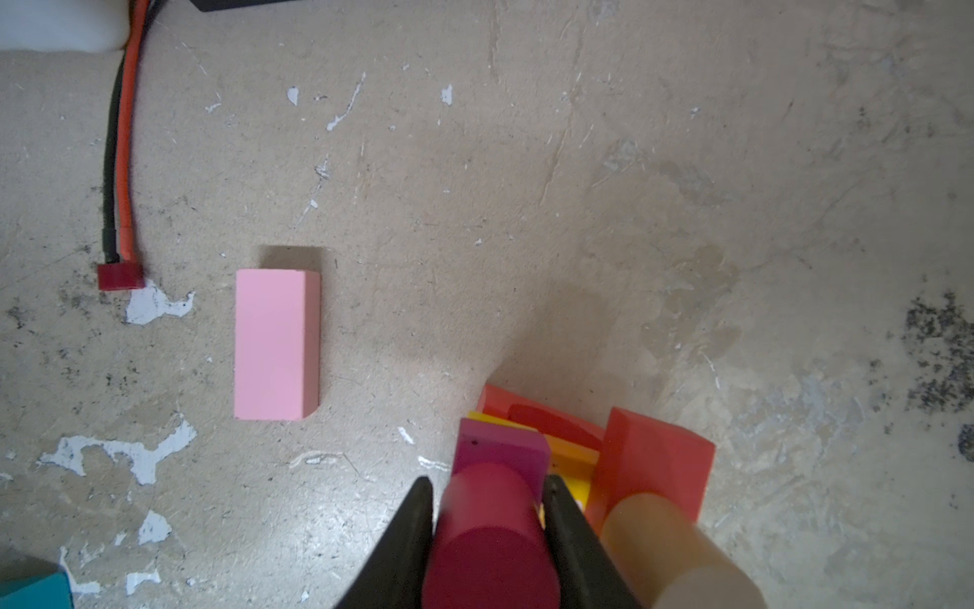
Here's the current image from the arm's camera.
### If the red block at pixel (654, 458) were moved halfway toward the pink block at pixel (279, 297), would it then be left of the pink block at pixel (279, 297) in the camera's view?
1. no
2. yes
1

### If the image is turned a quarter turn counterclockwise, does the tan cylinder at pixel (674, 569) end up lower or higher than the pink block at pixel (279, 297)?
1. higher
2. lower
1

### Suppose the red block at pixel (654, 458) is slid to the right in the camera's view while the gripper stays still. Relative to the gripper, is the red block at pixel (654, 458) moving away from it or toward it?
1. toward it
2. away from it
2

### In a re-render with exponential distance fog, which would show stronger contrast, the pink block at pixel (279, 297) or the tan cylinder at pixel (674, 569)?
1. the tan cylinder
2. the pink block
1

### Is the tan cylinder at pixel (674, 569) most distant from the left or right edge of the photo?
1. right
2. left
2

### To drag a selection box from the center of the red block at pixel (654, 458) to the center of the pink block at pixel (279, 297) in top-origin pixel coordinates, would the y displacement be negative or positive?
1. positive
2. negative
2

